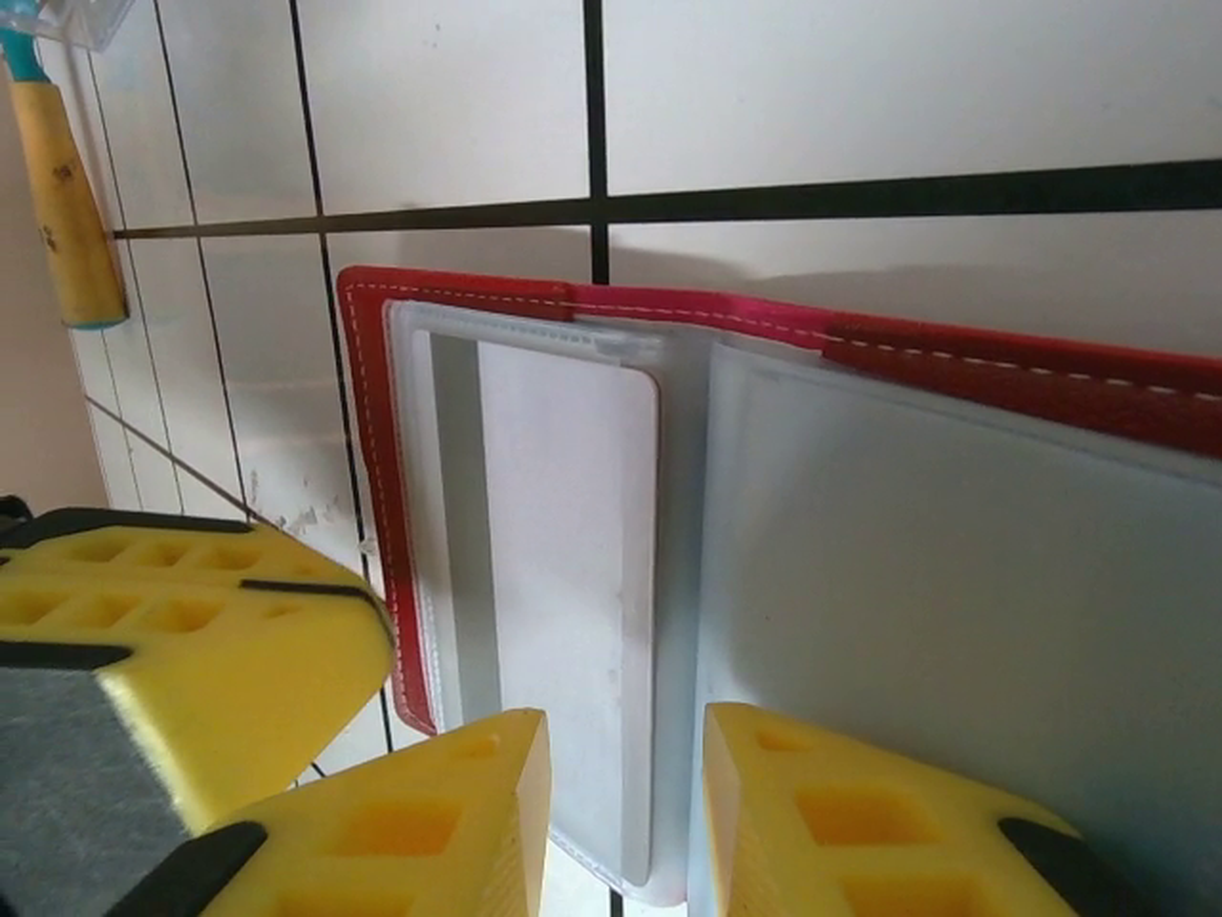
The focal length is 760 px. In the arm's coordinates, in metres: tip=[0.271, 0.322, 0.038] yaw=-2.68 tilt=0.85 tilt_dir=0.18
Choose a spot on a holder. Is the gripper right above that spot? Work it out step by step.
Holder: pixel (993, 363)
Going straight down, the gripper lands at: (716, 693)
Error right in the image: about 0.030 m
Error up in the image: about 0.047 m
Image right, in the arm's axes = (cos(yaw), sin(yaw)) = (cos(-2.68), sin(-2.68)) = (-0.895, -0.445)
Image up, in the arm's axes = (-sin(yaw), cos(yaw)) = (0.445, -0.895)
Move = error right * image right + error up * image up = 0.030 * (-0.895, -0.445) + 0.047 * (0.445, -0.895) = (-0.006, -0.055) m
New position = tip + move = (0.271, 0.322) + (-0.006, -0.055) = (0.265, 0.267) m
Distance to move = sqrt((-0.006)^2 + (-0.055)^2) = 0.055 m
Lined up (within 0.02 m)? 0.055 >= 0.02, so no
